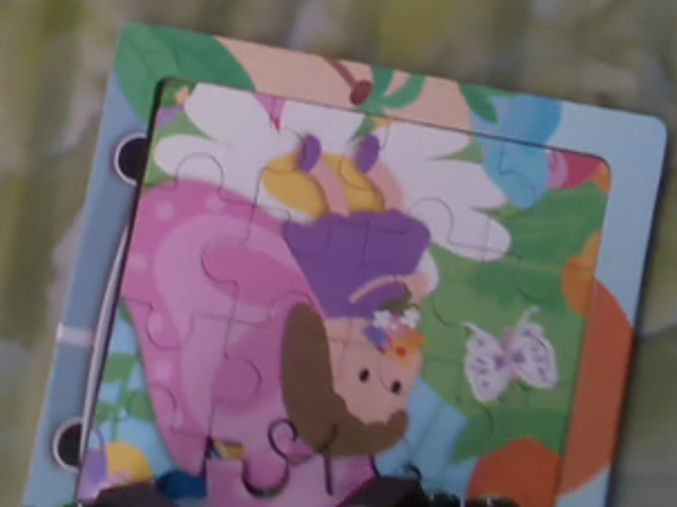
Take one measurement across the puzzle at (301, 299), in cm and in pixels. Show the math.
Real span ≈ 14.7 cm
Opposite edges: (80, 259), (627, 359)
Apparent span = sqrt((627 - 80)^2 + (359 - 259)^2) = 556 px
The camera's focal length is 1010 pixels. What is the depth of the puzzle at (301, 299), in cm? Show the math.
Depth = focal length * real span / apparent span = 1010 * 14.7 / 556 = 26.7 cm
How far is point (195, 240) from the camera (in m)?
0.265
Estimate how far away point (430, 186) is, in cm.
26.8
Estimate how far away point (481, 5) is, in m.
0.277
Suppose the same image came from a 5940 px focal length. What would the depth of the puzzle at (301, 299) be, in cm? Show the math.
Depth = focal length * real span / apparent span = 5940 * 14.7 / 556 = 157.0 cm
